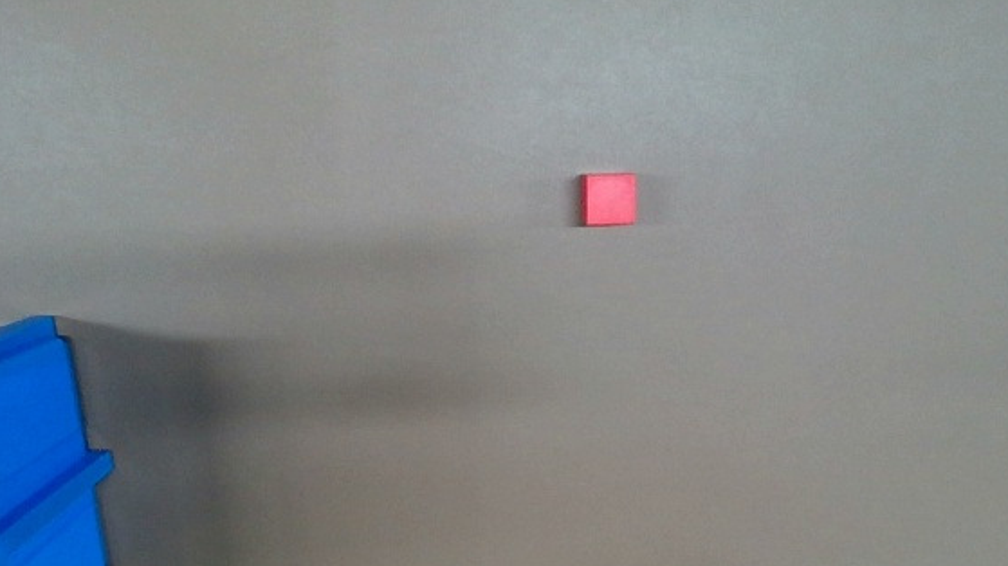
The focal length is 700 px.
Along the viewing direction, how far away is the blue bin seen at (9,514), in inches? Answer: 18.5 in.
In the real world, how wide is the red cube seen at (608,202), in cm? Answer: 4.1 cm.
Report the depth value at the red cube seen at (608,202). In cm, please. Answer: 50.2 cm.
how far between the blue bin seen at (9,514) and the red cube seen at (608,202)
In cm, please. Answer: 46.6 cm.
